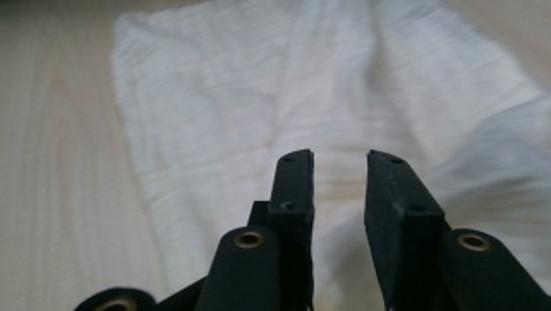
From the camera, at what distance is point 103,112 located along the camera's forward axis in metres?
0.214

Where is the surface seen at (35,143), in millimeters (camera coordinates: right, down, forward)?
(-129, -7, 210)

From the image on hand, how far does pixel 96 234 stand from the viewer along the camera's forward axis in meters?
0.172

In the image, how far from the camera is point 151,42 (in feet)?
0.796

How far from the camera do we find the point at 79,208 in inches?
7.11

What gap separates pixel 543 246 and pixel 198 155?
0.478 feet

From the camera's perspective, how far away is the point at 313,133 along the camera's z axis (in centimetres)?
17.9

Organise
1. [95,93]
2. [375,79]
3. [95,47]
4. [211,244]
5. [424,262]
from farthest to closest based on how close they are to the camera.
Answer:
[95,47] > [95,93] > [375,79] > [211,244] > [424,262]

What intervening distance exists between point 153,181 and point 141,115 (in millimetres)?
44

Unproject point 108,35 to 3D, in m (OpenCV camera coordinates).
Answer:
(-0.110, -0.080, 0.254)

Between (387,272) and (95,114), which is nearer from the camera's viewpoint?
(387,272)

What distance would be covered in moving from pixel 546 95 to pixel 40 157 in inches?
10.18

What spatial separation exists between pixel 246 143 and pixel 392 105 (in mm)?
75

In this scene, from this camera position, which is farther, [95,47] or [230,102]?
[95,47]

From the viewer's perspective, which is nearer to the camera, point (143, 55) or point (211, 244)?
point (211, 244)

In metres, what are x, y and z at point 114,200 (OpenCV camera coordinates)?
(-0.075, 0.021, 0.180)

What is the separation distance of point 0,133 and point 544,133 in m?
0.279

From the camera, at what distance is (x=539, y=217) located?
0.387 ft

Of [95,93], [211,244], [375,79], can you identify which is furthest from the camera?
[95,93]

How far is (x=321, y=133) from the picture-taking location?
17.7 cm

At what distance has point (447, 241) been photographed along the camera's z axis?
66 millimetres

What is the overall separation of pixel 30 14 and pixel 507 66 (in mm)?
321

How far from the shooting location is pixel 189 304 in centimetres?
6.5
